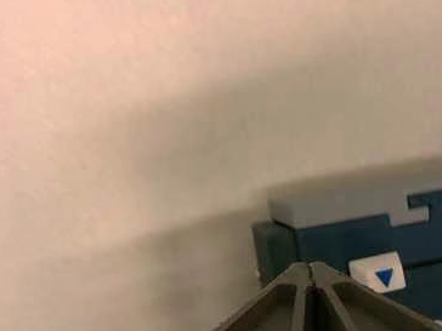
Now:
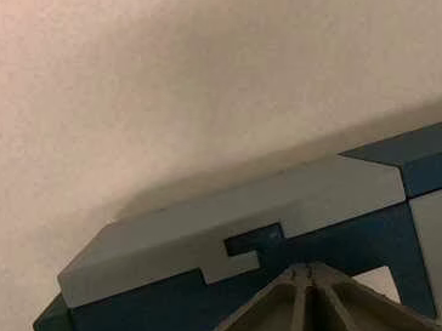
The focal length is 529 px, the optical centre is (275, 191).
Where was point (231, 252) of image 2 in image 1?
[410, 205]
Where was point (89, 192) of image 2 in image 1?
[251, 175]
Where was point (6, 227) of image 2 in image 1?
[183, 193]
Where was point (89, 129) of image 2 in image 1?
[259, 126]
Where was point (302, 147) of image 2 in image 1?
[419, 163]
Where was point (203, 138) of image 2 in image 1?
[344, 146]
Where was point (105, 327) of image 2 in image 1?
[317, 247]
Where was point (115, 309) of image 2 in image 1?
[327, 234]
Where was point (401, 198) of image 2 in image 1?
out of view
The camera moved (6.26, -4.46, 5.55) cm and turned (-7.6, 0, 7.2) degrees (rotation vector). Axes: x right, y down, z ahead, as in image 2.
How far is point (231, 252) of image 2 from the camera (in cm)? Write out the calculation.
Same point in image 1: (410, 205)
Lens distortion: small
With the camera's turn undone = (410, 205) rotated by (7.6, 0, -7.2) degrees = (407, 118)
Shift in x = 407 − 231 = 176 px
Pixels from centre = 407 − 275 = 132 px
Depth = (focal length × move right − pixels from centre × move ahead) ÷ shift = (529 × 6.26 − 132 × 5.55) ÷ 176 = (3311.54 − 732.6) ÷ 176 = 2578.94 ÷ 176 = 14.7 cm
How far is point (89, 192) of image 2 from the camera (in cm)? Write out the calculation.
Same point in image 1: (251, 175)
Lens distortion: small
With the camera's turn undone = (251, 175) rotated by (7.6, 0, -7.2) degrees = (244, 107)
Shift in x = 244 − 89 = 155 px
Pixels from centre = 244 − 275 = -31 px
Depth = (focal length × move right − pixels from centre × move ahead) ÷ shift = (529 × 6.26 − (-31) × 5.55) ÷ 155 = (3311.54 − (-172.05)) ÷ 155 = 3483.59 ÷ 155 = 22.5 cm
